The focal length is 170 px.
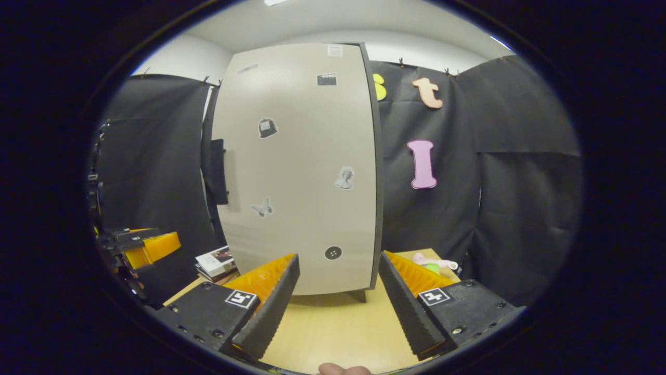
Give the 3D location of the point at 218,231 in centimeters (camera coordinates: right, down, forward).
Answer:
(-65.2, 25.4, 75.1)

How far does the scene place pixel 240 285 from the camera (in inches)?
3.30

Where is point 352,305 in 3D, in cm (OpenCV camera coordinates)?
(5.7, 40.7, 41.1)

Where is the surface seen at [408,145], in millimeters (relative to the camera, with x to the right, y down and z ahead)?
(392, -275, 791)

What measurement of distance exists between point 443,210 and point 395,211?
28.6 cm

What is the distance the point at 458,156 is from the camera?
0.74 meters

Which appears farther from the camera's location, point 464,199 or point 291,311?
point 464,199

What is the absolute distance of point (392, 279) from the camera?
10.6 cm

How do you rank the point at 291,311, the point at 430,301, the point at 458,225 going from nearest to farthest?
the point at 430,301 < the point at 291,311 < the point at 458,225

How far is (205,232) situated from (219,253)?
0.32m

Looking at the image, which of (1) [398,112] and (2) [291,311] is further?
(1) [398,112]

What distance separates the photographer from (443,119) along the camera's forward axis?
743mm

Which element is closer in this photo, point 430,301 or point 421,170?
point 430,301

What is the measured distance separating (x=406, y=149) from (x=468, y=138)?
0.44m

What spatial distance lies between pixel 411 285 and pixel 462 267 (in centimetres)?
116.1

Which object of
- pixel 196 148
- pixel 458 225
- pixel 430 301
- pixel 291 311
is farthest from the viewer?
pixel 458 225

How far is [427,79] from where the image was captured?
0.74 m

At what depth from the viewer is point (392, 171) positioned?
0.81 metres

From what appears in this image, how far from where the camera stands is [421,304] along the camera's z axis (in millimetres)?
64

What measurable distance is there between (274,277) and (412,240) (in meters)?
0.88

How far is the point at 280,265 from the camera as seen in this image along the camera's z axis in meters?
0.12

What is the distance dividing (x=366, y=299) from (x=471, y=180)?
0.88 m

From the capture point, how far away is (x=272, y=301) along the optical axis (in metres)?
0.07
